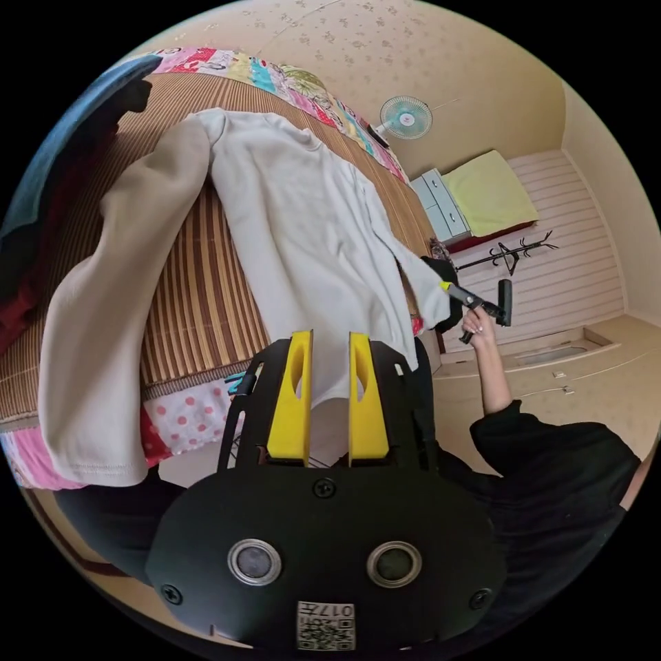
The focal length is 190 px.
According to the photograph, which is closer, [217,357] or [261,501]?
[261,501]

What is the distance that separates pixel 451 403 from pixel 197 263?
6.692 feet

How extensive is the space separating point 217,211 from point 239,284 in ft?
0.422

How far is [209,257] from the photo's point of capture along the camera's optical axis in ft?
0.696

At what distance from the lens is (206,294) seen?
0.670 feet

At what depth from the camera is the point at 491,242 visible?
2036mm

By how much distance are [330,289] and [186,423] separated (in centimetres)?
28.8

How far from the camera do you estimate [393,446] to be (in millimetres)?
63

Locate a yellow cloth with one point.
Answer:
[485, 193]

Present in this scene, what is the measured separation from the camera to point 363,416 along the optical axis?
74 mm

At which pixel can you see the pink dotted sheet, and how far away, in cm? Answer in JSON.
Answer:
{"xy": [185, 416], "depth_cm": 17.0}

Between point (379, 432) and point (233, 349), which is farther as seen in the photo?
point (233, 349)

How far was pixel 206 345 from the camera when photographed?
0.637 feet

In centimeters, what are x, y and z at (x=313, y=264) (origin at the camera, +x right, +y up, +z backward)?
(-3.3, 12.9, -32.2)

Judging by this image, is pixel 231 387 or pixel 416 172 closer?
pixel 231 387

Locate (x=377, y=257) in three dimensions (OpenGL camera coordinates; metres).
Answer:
(0.117, 0.211, -0.474)

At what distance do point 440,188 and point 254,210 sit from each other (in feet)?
9.585

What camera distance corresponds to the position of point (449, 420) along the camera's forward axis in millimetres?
1395

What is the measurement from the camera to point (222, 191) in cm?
20.9

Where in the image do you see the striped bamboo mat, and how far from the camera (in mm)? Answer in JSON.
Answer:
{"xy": [200, 303], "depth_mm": 197}
